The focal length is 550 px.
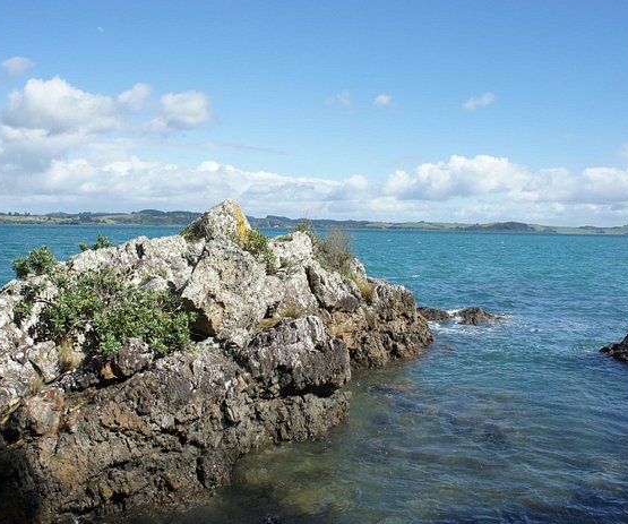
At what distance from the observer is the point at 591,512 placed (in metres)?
15.0

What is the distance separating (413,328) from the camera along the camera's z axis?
109 feet

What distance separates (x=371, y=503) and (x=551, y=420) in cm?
1013

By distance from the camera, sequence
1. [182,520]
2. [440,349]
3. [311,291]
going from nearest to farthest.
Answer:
[182,520] < [311,291] < [440,349]

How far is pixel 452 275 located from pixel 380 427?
188 feet

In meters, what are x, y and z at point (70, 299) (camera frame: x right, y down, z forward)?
(-7.87, 1.21, 17.64)

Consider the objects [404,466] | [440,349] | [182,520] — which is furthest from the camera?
[440,349]

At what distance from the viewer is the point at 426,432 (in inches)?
791

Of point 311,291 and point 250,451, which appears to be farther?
point 311,291

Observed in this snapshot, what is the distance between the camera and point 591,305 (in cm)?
5204

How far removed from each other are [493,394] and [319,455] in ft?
34.4

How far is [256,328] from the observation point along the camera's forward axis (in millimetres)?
20764

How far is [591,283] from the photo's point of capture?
230 ft

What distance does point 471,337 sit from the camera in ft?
119

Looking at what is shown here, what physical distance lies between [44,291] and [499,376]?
70.0 feet

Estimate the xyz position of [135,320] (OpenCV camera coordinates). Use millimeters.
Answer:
(-5735, 1891, 17500)

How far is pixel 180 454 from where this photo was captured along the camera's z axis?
52.0 ft

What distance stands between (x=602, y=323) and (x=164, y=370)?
1522 inches

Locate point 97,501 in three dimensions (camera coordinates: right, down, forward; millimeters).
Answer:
(-5721, 6352, 14405)

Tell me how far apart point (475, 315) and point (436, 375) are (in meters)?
16.1

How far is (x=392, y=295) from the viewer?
104 ft

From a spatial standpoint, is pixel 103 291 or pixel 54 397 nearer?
pixel 54 397

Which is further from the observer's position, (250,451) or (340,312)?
(340,312)
